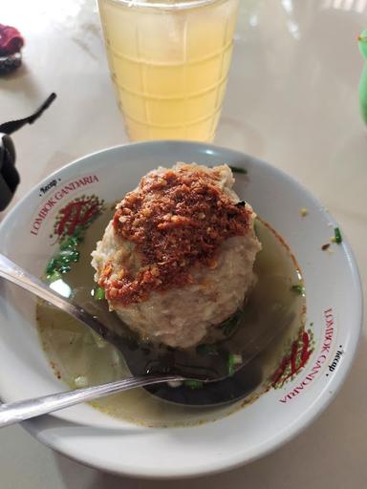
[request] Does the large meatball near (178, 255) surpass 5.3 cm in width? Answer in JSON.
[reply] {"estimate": true}
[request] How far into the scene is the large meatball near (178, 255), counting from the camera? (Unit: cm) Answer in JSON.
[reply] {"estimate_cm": 34.6}
